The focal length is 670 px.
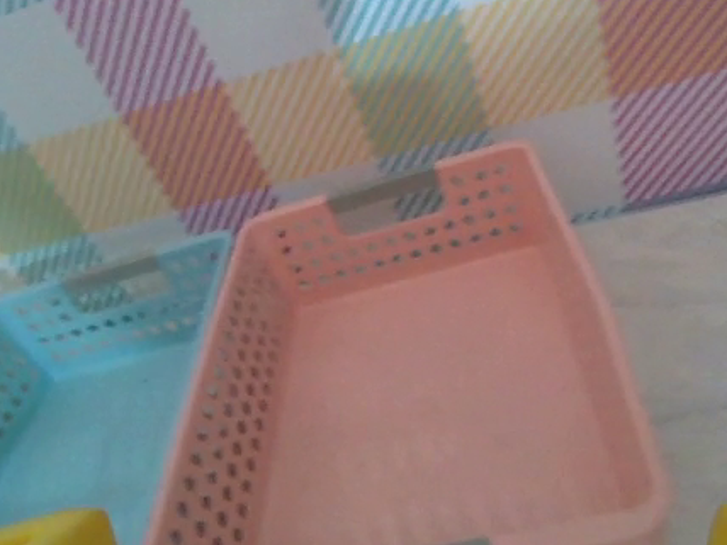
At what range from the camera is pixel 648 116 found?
46.8cm

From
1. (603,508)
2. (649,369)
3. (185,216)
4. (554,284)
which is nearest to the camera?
(603,508)

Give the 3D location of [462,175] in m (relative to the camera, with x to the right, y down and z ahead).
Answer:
(0.068, -0.066, 0.453)

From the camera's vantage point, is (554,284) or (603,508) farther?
(554,284)

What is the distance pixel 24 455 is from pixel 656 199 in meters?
0.508

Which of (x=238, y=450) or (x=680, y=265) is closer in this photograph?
(x=238, y=450)

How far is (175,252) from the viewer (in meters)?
0.489

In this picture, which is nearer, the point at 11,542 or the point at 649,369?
the point at 11,542

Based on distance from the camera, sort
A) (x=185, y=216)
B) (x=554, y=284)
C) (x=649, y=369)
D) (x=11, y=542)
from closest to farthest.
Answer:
(x=11, y=542)
(x=649, y=369)
(x=554, y=284)
(x=185, y=216)

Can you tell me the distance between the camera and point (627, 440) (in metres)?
0.265

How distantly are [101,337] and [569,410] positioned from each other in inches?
14.39

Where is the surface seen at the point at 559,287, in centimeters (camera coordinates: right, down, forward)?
(12.4, 1.0, 41.6)

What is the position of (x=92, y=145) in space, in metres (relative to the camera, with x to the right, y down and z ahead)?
(-0.209, -0.099, 0.531)

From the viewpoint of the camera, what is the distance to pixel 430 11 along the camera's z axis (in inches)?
17.42

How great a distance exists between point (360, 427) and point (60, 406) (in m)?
0.263

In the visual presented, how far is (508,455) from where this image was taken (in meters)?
0.348

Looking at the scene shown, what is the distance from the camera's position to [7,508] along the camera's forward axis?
45.1 cm

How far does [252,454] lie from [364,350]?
0.109 m

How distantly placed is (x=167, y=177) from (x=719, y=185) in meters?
0.428

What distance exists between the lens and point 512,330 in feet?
1.379

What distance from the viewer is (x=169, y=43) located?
475 mm

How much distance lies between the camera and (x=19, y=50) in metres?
0.491

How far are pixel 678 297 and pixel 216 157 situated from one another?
0.348 m
